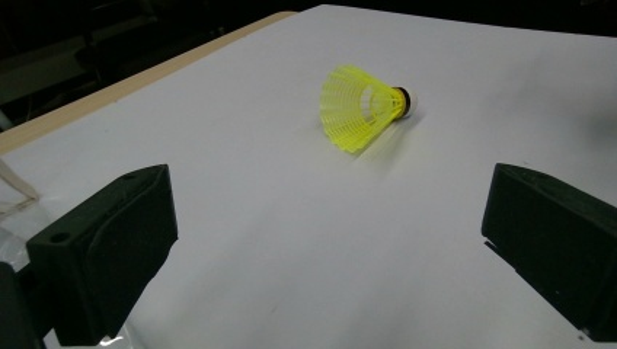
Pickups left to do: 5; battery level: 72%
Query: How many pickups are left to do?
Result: 5 pickups
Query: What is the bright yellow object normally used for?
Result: It is normally hit back and forth with rackets in badminton.
Query: camera to the shuttlecock near (361, 108) distance pls
Measure in cm. Answer in a sentence.
Result: Judging by eye, the shuttlecock near (361, 108) is 27.4 cm from the camera.
Query: For the log: distance between the shuttlecock near (361, 108) and the spot at (399, 211) (cm)? Answer in a sentence.
Result: The straight-line distance between the shuttlecock near (361, 108) and the spot at (399, 211) is 10.8 cm.
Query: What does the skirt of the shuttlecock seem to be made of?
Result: It seems to be made of plastic.
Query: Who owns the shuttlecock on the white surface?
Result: I can't tell from the photo who owns it.
Query: The spot at (281, 253) — depth (cm)? Answer in a sentence.
Result: The picture puts the spot at (281, 253) at a depth of 18.7 cm.
